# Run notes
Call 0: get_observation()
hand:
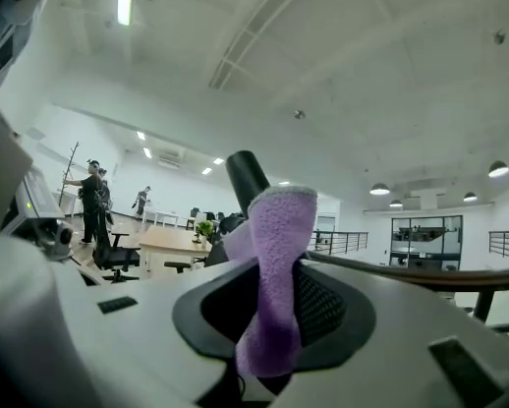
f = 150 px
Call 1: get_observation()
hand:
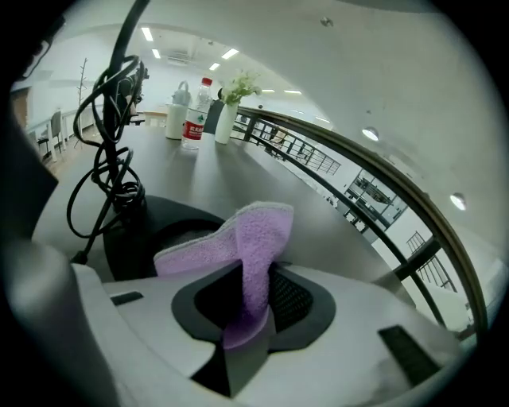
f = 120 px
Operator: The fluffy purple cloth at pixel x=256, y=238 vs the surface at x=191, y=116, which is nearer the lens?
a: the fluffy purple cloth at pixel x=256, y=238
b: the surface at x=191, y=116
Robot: a: the fluffy purple cloth at pixel x=256, y=238
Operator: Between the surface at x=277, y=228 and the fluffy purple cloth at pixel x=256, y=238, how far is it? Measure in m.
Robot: 0.02 m
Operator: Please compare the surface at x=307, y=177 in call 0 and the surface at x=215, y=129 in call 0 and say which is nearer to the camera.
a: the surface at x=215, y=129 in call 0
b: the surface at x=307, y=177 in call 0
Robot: a: the surface at x=215, y=129 in call 0
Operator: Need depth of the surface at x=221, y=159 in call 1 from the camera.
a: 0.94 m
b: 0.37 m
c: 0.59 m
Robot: b: 0.37 m
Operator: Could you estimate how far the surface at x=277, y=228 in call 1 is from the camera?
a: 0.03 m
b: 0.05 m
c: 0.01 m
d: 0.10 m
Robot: d: 0.10 m
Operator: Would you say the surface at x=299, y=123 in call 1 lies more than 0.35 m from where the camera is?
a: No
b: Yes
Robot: b: Yes
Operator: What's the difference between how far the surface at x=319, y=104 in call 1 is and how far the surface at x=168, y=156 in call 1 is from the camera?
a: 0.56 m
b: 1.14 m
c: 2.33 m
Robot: c: 2.33 m
